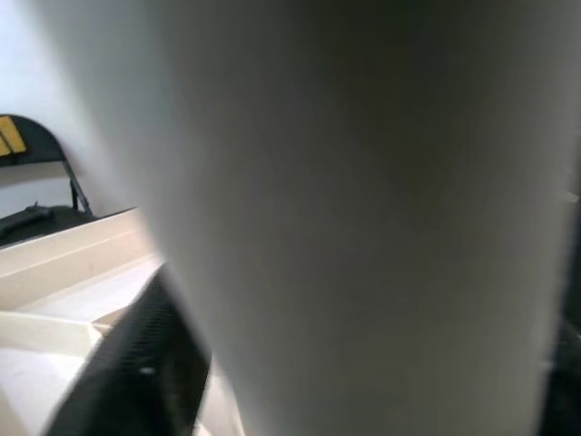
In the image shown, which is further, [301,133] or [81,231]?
[81,231]

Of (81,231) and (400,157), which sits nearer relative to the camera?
(400,157)

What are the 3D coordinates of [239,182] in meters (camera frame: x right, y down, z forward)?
(-0.007, -0.004, 0.047)

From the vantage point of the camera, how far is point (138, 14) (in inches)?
2.47

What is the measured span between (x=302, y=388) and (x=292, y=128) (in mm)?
40

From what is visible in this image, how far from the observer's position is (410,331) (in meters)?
0.049

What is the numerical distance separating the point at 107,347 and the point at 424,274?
0.172 ft

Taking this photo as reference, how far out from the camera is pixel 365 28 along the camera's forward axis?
3.9 centimetres

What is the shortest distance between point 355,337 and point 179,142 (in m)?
0.035

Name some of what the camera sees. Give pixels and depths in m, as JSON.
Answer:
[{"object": "leg", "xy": [364, 219], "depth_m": 0.046}]

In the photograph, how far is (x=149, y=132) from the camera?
0.212 ft

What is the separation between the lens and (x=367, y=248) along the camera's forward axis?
1.84 inches

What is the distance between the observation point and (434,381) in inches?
2.06

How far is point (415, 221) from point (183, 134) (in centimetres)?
3.0

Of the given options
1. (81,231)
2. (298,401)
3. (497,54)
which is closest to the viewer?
(497,54)

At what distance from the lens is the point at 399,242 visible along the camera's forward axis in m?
0.047

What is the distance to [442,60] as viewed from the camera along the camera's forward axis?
0.130ft

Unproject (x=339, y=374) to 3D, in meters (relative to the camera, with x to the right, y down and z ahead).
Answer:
(0.007, 0.024, 0.054)
